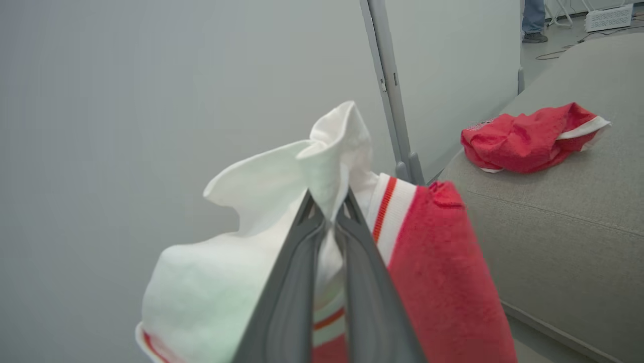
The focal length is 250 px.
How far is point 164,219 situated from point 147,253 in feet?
0.214

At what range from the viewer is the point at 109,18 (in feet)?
1.030

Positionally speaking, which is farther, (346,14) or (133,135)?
(346,14)

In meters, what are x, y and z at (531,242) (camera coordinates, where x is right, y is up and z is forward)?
(0.313, -0.104, 0.357)

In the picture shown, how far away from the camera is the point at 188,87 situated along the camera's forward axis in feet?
1.306

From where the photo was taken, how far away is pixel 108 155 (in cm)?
35.2

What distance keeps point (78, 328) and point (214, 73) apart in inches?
18.67

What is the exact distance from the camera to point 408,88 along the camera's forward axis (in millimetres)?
737

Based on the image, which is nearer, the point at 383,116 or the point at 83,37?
the point at 83,37

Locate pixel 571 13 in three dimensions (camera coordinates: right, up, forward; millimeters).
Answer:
(2811, 1805, 2566)

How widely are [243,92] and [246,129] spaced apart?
7.0cm

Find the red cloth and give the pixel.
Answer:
[442, 282]

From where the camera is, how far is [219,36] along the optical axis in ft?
1.337

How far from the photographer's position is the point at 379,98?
0.681 meters

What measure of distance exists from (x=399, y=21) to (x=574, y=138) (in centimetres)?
50.6

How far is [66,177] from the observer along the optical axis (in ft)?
1.070

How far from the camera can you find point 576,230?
0.315 meters

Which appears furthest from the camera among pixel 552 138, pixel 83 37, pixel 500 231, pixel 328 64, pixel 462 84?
pixel 462 84
